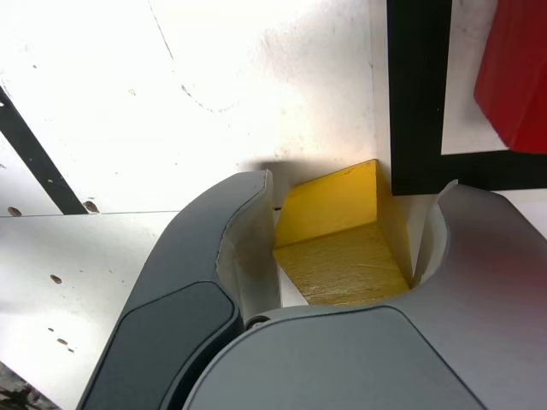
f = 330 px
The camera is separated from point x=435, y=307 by 6 centimeters.
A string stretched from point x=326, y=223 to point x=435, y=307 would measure 6 centimeters.
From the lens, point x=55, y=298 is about 28 centimeters away.
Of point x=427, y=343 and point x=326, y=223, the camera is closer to point x=427, y=343.
